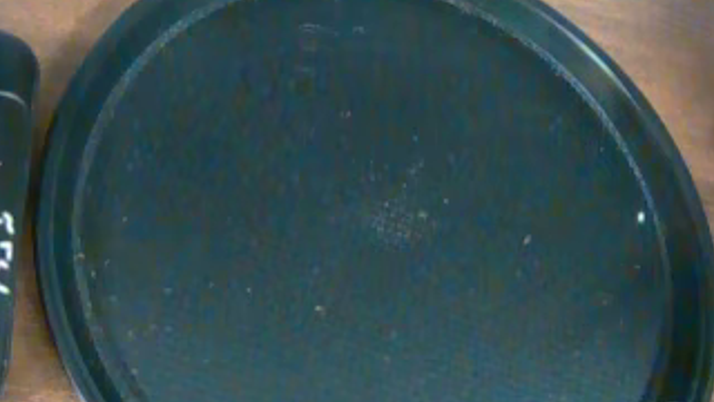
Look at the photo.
**Of the point at (18,208) and the point at (311,52), which one is farther from the camera? Use a full sentence.**
Of the point at (311,52) and the point at (18,208), the one with the larger depth is the point at (311,52).

**Could you estimate how far the point at (246,298) is from the camera? Use a full sentence.**
The camera is separated from the point at (246,298) by 35.0 cm.

**Which is nearer to the camera, would you say: the point at (550,81) or the point at (438,394)? Use a full sentence.**
Of the point at (550,81) and the point at (438,394), the lower depth value goes to the point at (438,394).

**Can you tell how far the point at (268,128) is from the camera? Use a full sentence.**
The camera is separated from the point at (268,128) by 39.1 cm.

**Report the depth value at the point at (264,170). Use a full sentence.**
Along the camera's viewing axis, the point at (264,170) is 38.0 cm out.

